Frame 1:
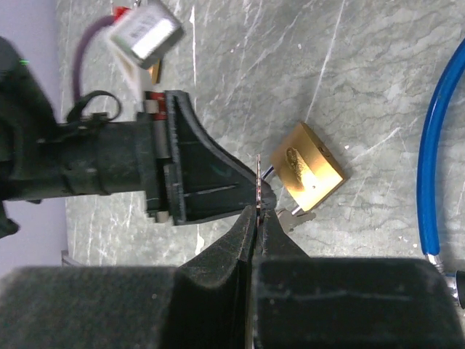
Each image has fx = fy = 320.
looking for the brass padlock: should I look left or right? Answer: right
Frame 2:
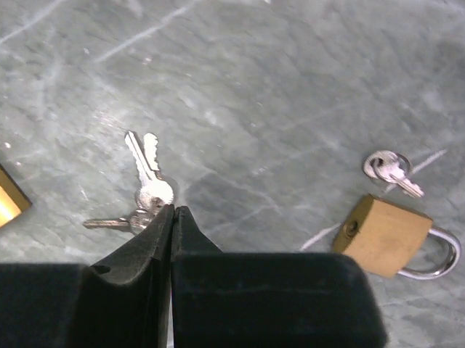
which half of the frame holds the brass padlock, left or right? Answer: right
